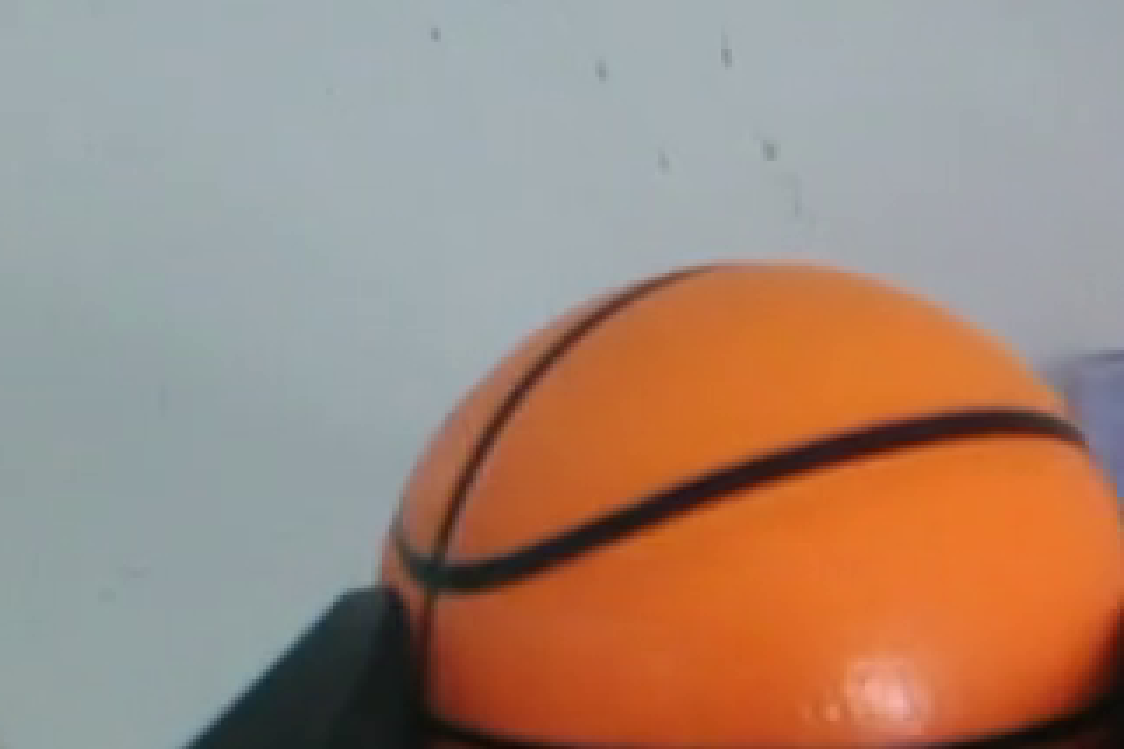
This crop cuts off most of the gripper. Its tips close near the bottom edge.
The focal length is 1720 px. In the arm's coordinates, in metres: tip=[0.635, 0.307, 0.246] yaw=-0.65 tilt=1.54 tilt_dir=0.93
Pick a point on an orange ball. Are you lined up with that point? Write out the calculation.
Orange ball: pixel (765, 677)
Going straight down, the gripper lands at: (768, 715)
Error right in the picture ≈ 0.001 m
Error up in the picture ≈ -0.017 m (as if seen from straight overhead; perspective puts the point's pixel above the landing spot)
Picture right, in the arm's axes = (cos(yaw), sin(yaw)) = (cos(-0.65), sin(-0.65)) = (0.796, -0.605)
Picture up, in the arm's axes = (-sin(yaw), cos(yaw)) = (0.605, 0.796)
Move = error right * picture right + error up * picture up = 0.001 * (0.796, -0.605) + (-0.017) * (0.605, 0.796) = (-0.009, -0.014) m
Target = tip + move = (0.635, 0.307) + (-0.009, -0.014) = (0.626, 0.293) m
Distance to move = sqrt((-0.009)^2 + (-0.014)^2) = 0.017 m
Lined up (within 0.02 m)? 0.017 < 0.02, so yes
